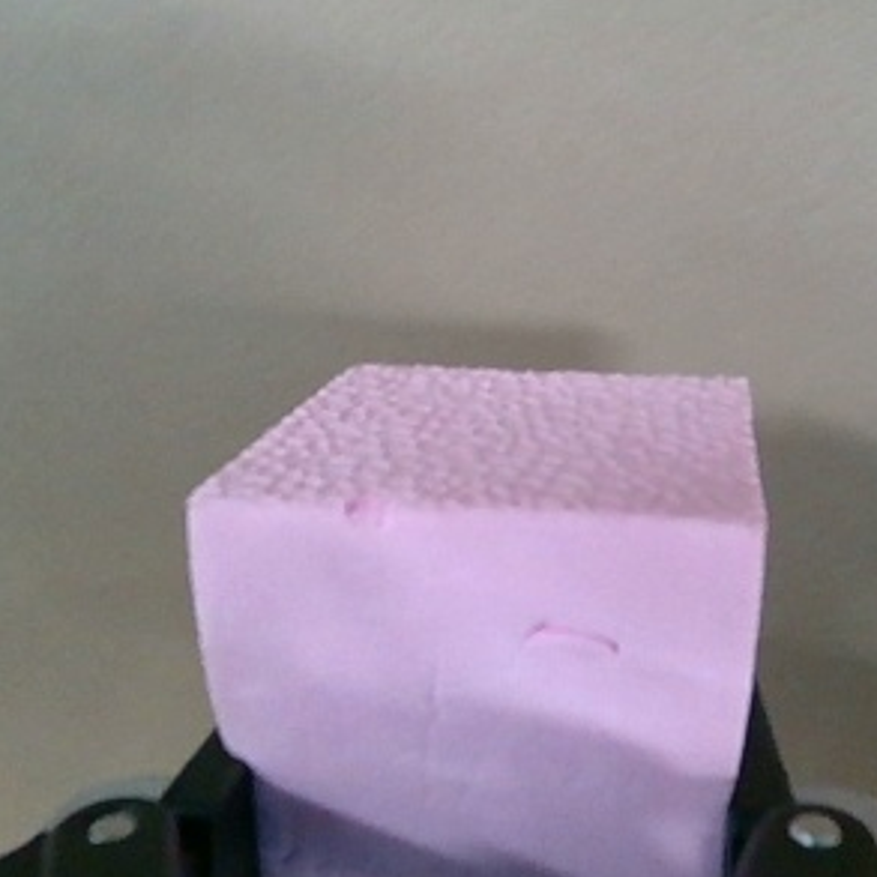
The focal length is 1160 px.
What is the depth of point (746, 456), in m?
0.13
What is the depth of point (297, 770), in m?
0.12
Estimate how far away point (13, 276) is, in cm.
21.6
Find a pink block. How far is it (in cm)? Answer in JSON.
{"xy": [480, 585], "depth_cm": 11.1}
